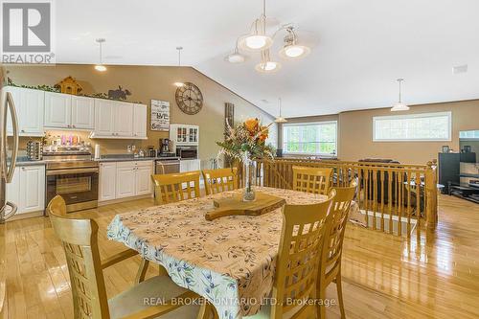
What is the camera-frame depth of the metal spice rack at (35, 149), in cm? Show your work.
Opposite edges: (34, 140), (34, 160)
Real size across the line of sight ≈ 33.9 cm
Size in pixels = 160 - 140 = 20 px
Focal length ≈ 240 px
Depth = focal length × real size / size in pixels = 240 × 33.9 / 20 = 406.8 cm
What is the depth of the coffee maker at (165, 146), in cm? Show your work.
Opposite edges: (165, 138), (165, 153)
Real size across the line of sight ≈ 37.7 cm
Size in pixels = 153 - 138 = 15 px
Depth = focal length × real size / size in pixels = 240 × 37.7 / 15 = 603.2 cm
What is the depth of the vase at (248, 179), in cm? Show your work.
Opposite edges: (249, 152), (248, 201)
Real size across the line of sight ≈ 37.8 cm
Size in pixels = √((249 - 248)² + (201 - 152)²) = 49 px
Depth = focal length × real size / size in pixels = 240 × 37.8 / 49 = 185.1 cm
